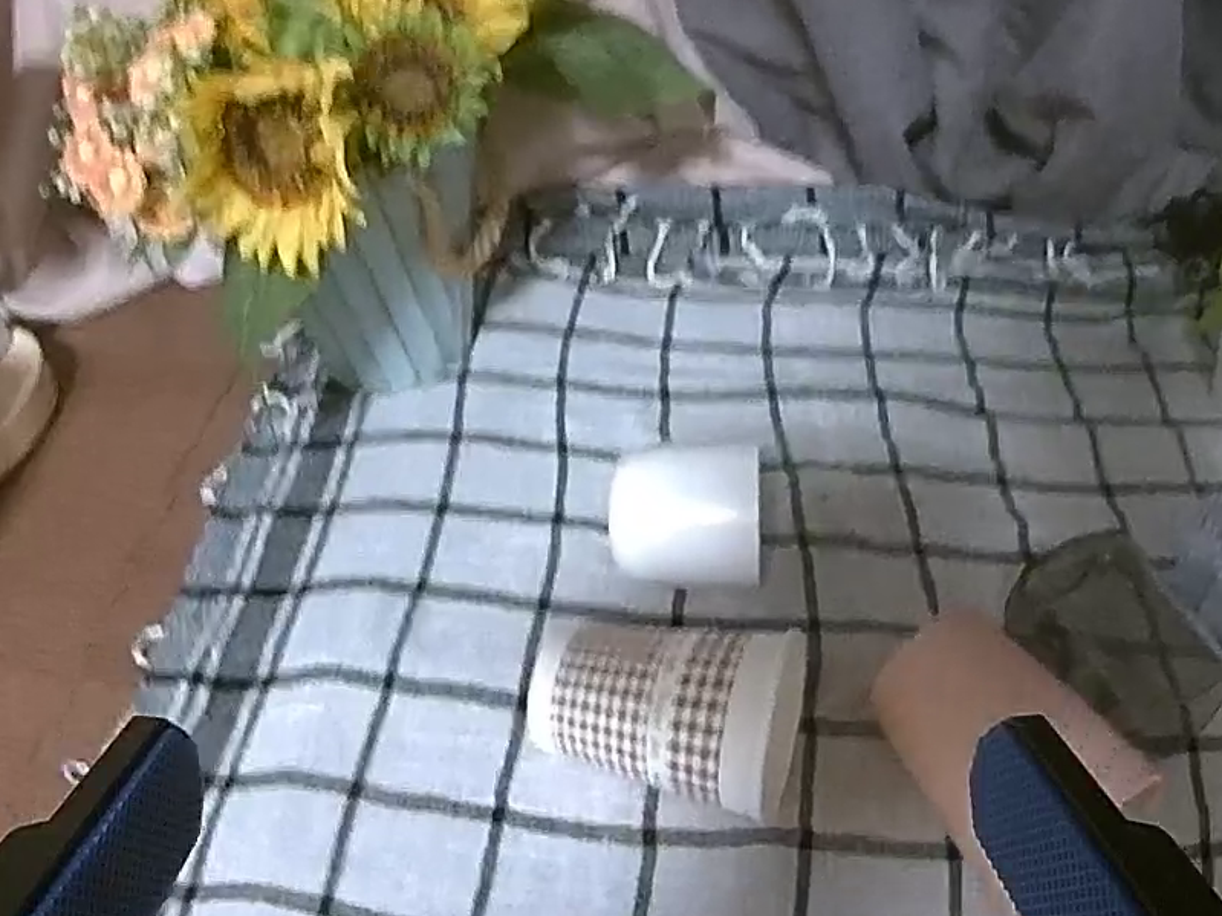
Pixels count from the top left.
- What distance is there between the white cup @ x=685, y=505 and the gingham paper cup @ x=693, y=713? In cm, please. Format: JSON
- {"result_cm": 10.2}
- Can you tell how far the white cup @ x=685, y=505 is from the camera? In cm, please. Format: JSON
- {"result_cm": 39.1}
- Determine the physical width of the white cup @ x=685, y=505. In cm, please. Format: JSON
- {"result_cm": 6.4}
